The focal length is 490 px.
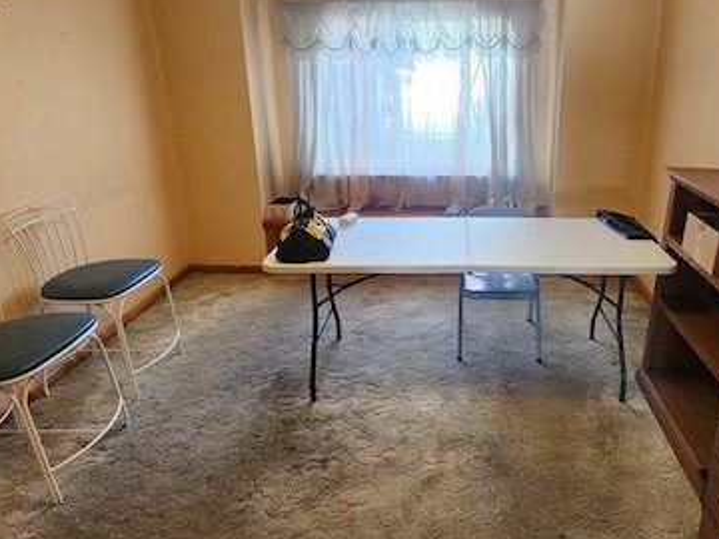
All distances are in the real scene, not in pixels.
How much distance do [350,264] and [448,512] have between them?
0.98 metres

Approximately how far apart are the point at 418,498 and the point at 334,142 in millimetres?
2741

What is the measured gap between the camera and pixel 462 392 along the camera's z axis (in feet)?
7.69

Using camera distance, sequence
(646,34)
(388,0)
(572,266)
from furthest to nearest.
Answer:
(388,0)
(646,34)
(572,266)

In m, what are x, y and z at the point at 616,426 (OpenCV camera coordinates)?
(1.13, 0.68, 1.99)

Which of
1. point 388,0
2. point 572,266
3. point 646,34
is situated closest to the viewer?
point 572,266

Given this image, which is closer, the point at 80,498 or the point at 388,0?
the point at 80,498

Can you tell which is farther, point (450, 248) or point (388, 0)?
point (388, 0)

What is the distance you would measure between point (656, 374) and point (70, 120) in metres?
3.22

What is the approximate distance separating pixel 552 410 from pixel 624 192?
1897mm

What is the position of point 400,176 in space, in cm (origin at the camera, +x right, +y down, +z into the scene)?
(36, -74, 382)

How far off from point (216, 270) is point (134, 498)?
7.16 feet

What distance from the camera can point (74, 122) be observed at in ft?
9.56

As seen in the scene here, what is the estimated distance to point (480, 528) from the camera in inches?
65.9

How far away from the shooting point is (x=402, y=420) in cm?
223

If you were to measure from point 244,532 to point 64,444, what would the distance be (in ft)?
3.25

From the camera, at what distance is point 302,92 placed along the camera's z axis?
3744mm

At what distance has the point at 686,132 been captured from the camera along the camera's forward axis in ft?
8.16

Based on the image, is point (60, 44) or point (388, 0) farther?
point (388, 0)

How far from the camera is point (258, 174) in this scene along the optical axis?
3695 mm

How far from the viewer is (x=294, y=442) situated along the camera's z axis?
2201 millimetres

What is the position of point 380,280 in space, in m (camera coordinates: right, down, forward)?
(0.20, 0.07, 3.67)

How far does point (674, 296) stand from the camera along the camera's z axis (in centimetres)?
203
